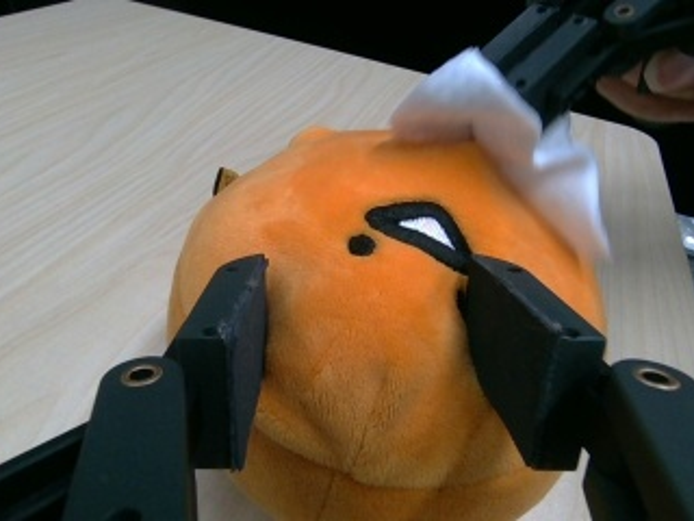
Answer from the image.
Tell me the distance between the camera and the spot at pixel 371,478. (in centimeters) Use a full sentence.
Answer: The distance from the camera to the spot at pixel 371,478 is 8.3 cm.
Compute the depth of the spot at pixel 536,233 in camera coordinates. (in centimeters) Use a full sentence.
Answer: The spot at pixel 536,233 is at a depth of 11.3 cm.
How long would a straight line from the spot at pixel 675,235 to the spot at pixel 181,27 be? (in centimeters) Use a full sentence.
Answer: The estimated distance from the spot at pixel 181,27 to the spot at pixel 675,235 is 46.7 cm.
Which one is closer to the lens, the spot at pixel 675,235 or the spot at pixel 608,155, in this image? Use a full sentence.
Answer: For the spot at pixel 675,235 versus the spot at pixel 608,155, closer to the camera is the spot at pixel 675,235.
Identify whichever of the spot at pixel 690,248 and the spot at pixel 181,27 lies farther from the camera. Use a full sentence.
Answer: When the spot at pixel 690,248 and the spot at pixel 181,27 are compared by camera distance, the farther is the spot at pixel 690,248.
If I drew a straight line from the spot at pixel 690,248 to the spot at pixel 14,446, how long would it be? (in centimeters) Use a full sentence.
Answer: In the real scene, the spot at pixel 690,248 and the spot at pixel 14,446 are separated by 173.3 cm, point to point.
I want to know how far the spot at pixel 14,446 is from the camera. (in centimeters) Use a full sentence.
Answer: The camera is separated from the spot at pixel 14,446 by 14.6 cm.
